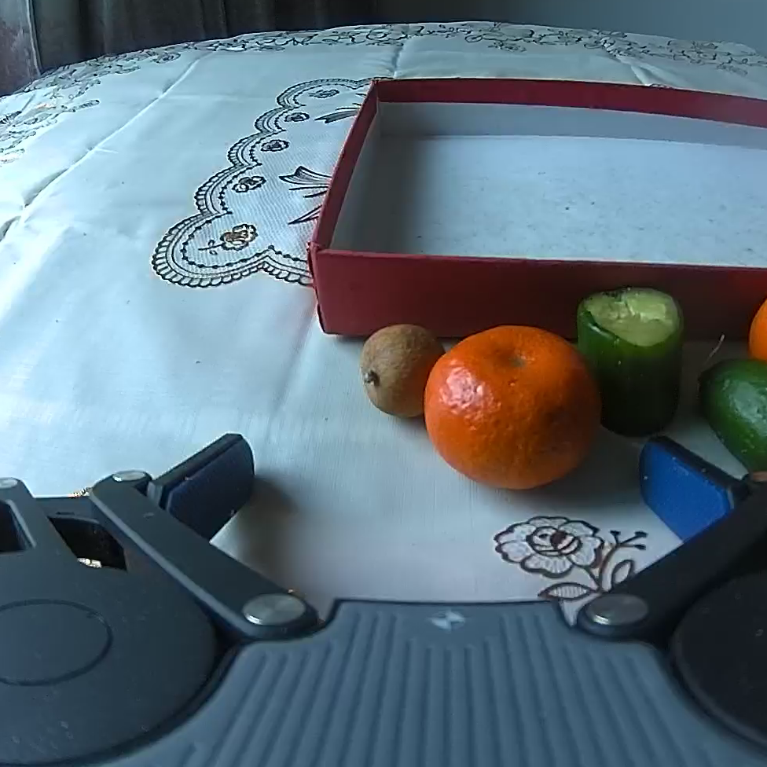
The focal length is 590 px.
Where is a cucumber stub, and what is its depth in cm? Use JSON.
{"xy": [627, 331], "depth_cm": 15.3}
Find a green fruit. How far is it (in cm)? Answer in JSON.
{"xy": [762, 409], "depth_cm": 13.9}
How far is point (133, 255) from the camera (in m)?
0.237
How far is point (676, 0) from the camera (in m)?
1.010
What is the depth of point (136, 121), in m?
0.377
